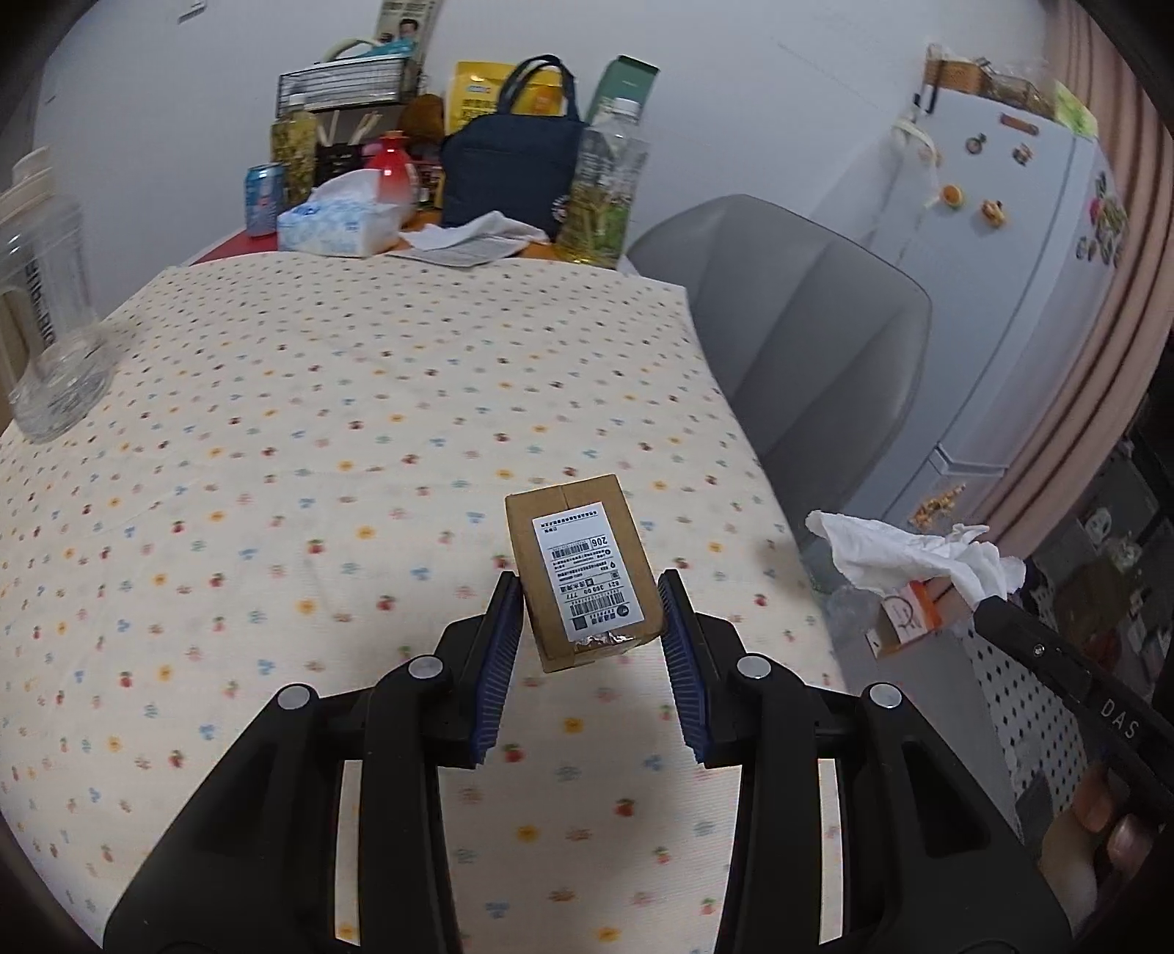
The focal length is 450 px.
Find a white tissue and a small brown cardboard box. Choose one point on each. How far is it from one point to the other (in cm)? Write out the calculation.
White tissue: at (344, 220), depth ≈ 39.4 cm
Small brown cardboard box: at (556, 650), depth ≈ 10.1 cm
Gap in the image plane ≈ 41.5 cm
Depth gap = 39.4 - 10.1 = 29.3 cm
Total distance = √(gap in the image plane² + depth gap²) = √(41.5² + 29.3²) = 50.8 cm
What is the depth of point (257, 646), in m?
0.139
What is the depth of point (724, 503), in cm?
26.5
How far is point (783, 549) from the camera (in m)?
0.248
